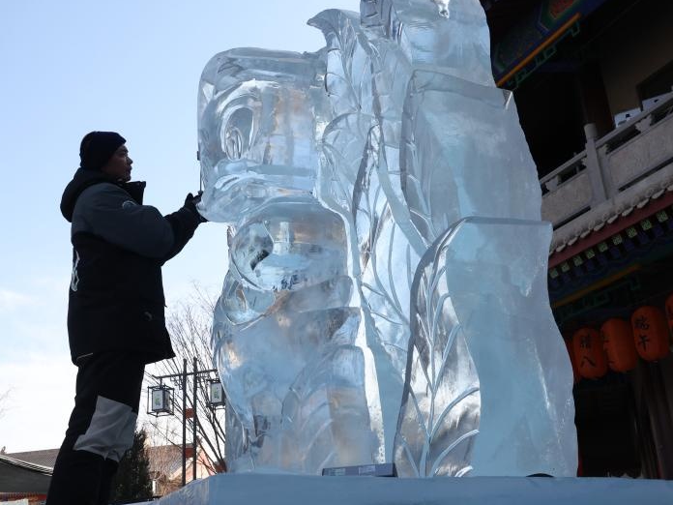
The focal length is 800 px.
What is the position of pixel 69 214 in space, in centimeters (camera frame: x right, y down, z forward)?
(-75, -11, 222)

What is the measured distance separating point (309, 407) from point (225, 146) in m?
0.67

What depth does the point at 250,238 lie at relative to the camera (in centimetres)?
170

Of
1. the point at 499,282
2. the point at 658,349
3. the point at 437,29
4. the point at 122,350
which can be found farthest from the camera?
the point at 658,349

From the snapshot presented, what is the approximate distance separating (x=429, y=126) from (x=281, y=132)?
640 mm

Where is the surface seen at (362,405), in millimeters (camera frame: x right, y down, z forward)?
(51, 307, 1605)

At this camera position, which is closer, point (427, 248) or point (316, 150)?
point (427, 248)

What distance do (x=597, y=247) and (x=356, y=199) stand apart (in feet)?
16.2

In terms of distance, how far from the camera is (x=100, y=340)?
190 centimetres

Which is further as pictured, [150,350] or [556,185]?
[556,185]

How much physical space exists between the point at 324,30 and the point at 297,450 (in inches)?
37.5

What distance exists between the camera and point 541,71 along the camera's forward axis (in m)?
8.71

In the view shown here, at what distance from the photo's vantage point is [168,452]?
77.8 feet

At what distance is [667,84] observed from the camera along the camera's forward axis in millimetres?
7603

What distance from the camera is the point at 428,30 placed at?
4.89 ft

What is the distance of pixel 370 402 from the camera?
5.33 ft

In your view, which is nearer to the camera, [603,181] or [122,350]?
[122,350]

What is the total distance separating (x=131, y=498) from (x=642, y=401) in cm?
1005

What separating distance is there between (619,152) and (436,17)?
5398 millimetres

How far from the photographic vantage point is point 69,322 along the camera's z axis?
6.61 ft

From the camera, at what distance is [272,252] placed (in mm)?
1697

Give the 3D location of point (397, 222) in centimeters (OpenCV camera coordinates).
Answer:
(12, -6, 159)

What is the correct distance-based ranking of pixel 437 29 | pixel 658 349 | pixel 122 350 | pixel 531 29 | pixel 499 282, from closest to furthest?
1. pixel 499 282
2. pixel 437 29
3. pixel 122 350
4. pixel 658 349
5. pixel 531 29
